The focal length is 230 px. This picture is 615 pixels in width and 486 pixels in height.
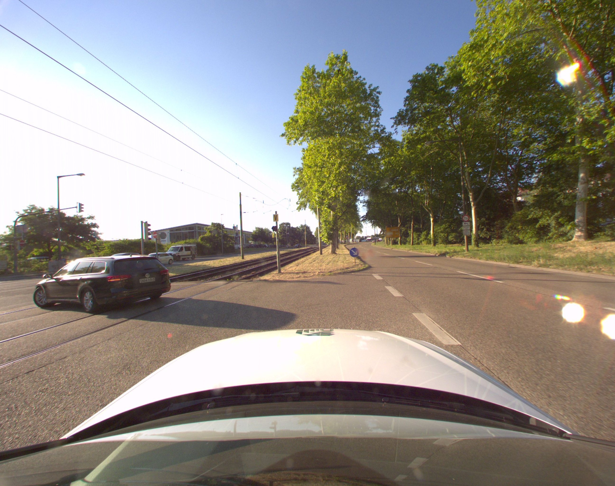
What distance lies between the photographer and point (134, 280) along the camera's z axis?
5.99m

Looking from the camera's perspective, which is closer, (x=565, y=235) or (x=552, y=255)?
(x=552, y=255)

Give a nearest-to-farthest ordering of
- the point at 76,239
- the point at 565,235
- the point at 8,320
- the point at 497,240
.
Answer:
the point at 8,320 < the point at 565,235 < the point at 76,239 < the point at 497,240

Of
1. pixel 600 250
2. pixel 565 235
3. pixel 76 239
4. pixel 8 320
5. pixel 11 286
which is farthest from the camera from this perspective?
pixel 76 239

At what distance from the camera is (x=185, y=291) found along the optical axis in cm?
842

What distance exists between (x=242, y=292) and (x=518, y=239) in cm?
3244

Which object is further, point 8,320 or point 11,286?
point 11,286

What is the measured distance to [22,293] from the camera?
10.5m

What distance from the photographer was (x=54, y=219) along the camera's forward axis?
82.8 ft

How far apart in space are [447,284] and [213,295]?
24.9 feet

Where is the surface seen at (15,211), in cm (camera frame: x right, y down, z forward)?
(-3249, -322, 2520)

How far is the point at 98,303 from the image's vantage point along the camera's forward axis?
228 inches

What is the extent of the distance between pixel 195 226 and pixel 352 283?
258 ft

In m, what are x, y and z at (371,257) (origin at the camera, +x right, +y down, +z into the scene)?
(5.65, 1.51, 21.76)

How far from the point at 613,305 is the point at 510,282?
2.68m

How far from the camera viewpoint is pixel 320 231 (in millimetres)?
27120

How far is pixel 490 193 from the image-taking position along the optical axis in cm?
3440

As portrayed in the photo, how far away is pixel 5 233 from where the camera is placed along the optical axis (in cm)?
2307

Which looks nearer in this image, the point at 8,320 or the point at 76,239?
the point at 8,320

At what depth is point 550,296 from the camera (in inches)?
226

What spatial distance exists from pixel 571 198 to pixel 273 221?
21926mm

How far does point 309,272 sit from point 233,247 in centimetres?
5826

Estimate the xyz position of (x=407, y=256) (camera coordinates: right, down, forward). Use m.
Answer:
(9.26, 1.39, 22.29)
